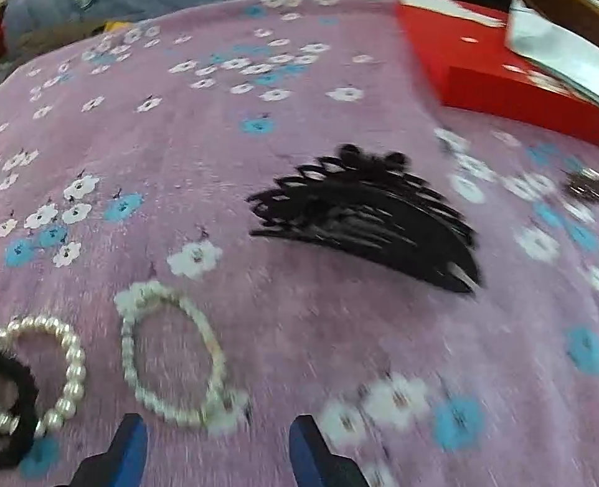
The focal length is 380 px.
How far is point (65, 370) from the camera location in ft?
0.501

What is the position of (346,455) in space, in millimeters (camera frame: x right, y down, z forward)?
(21, 79, 129)

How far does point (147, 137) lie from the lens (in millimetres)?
268

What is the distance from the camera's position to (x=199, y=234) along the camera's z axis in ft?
0.659

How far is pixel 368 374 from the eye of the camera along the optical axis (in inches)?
5.91

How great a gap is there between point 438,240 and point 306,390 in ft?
0.278

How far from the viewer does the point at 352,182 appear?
16.7 centimetres

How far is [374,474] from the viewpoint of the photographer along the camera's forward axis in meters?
0.124

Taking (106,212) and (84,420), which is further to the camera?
(106,212)

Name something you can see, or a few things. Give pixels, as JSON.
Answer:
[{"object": "thin pearl bracelet", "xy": [172, 368]}, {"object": "red box lid", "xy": [522, 81]}]

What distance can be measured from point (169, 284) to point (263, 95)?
18.1cm

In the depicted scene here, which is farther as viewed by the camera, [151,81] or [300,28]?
[300,28]

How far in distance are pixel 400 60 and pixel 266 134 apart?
17.4cm

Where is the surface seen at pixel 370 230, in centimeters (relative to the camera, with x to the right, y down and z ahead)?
(3.3, -0.7, 17.7)

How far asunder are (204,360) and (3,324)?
132mm

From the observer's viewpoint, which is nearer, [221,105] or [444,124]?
[444,124]

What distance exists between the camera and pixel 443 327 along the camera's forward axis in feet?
0.532

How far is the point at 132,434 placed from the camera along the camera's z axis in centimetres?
8.8
